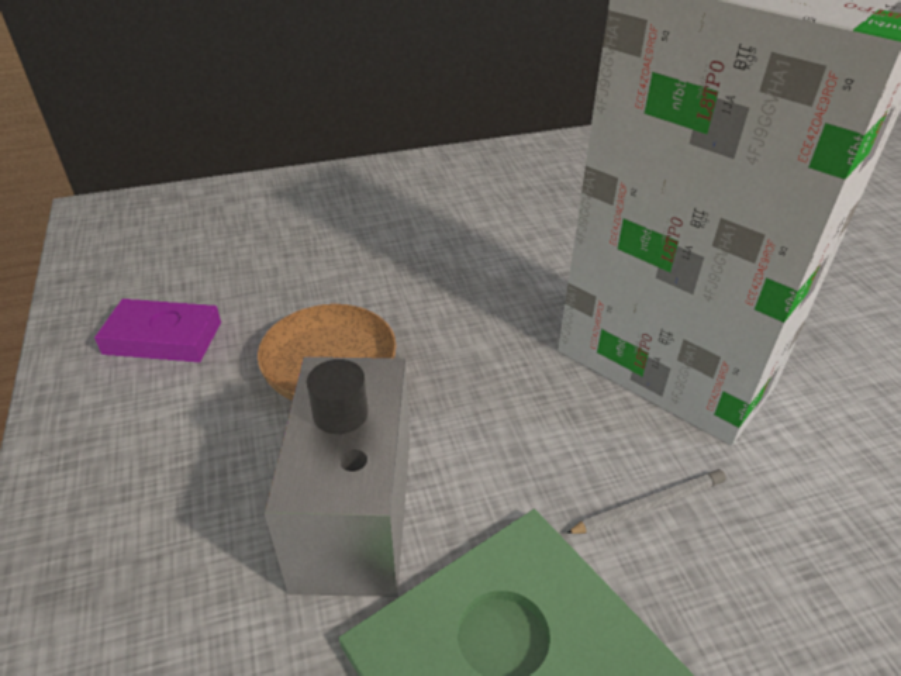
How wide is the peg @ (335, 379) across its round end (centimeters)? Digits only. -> 2.7
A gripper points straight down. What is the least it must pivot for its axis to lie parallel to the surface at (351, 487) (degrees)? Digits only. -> 90
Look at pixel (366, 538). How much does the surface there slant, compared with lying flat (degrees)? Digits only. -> 90
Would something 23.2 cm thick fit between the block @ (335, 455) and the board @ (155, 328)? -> Nope
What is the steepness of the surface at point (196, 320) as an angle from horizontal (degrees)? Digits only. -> 0
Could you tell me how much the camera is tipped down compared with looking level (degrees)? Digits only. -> 42
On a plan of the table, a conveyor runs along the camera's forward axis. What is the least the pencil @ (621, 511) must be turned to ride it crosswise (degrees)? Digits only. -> 22
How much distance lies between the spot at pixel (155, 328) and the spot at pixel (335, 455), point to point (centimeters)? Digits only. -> 22.0
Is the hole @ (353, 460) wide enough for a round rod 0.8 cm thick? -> Yep
